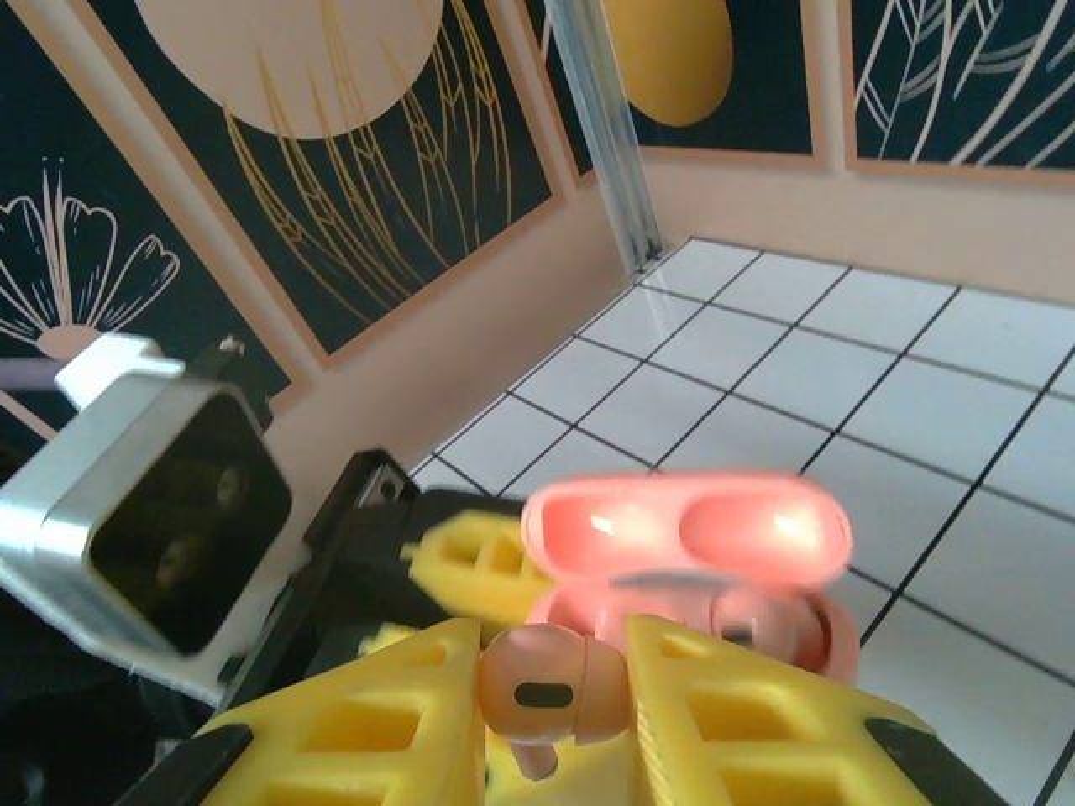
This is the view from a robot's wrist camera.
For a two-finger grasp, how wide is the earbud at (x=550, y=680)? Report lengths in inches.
0.7 in
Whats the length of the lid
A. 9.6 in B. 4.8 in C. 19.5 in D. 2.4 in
D
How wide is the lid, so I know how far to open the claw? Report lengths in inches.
0.8 in
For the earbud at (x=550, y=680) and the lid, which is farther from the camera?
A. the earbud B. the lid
B
